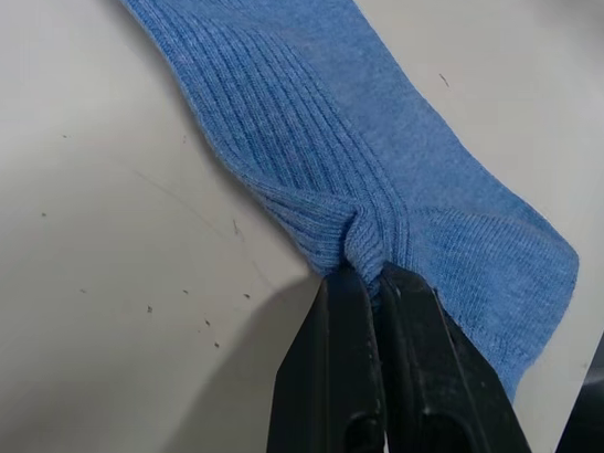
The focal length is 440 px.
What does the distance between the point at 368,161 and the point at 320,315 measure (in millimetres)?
45

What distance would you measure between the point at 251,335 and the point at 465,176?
7.3cm

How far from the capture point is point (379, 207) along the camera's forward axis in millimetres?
98

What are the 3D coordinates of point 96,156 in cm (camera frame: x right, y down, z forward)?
(-4.6, -1.6, 9.9)

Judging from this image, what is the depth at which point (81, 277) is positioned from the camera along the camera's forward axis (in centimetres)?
9.0

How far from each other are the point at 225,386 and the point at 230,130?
56 millimetres

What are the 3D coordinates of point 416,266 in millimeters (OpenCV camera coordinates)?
(26, 9, 98)

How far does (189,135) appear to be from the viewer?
0.107 metres

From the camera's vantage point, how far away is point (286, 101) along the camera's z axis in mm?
102

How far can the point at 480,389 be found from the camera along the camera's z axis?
60 mm

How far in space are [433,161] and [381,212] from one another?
0.101ft

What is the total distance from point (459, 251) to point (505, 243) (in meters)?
0.016

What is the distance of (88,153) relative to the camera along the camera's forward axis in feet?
0.324

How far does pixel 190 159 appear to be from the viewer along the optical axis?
0.347 ft

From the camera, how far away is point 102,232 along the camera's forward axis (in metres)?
0.094

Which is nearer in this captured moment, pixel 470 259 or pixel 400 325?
pixel 400 325

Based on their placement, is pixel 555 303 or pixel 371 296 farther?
pixel 555 303

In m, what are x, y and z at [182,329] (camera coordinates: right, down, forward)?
(-0.025, 0.022, 0.094)

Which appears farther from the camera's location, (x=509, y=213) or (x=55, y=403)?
(x=509, y=213)

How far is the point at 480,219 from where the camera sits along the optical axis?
11.4cm
